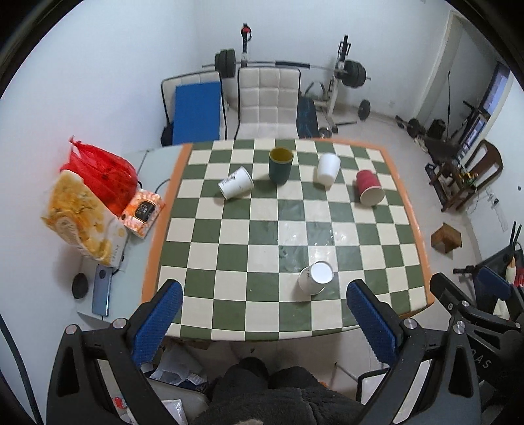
Operator: Does the dark green cup at <280, 164> have a width smaller than 12 centimetres?
Robot: yes
Operator: To get to the phone at <102, 290>, must the red cup at <369, 186> move right or left in the picture?
Robot: left
Operator: i need to know: does the barbell rack at <340, 75> go farther from the camera or closer to the camera when it's moved to the white paper cup at <315, 277>?
Robot: closer
Operator: Which direction, right or left, gets the plain white cup at <327, 169> over to the phone at <102, 290>?
Robot: left
Operator: The orange packet at <142, 212> is fixed. To meet it, should the barbell rack at <340, 75> go farther from the camera or closer to the camera? Reply with one of those two words.
Robot: closer
Operator: To head to the white chair at <269, 101>, should the white printed cup at <235, 186> move down or up in the image?
Robot: up
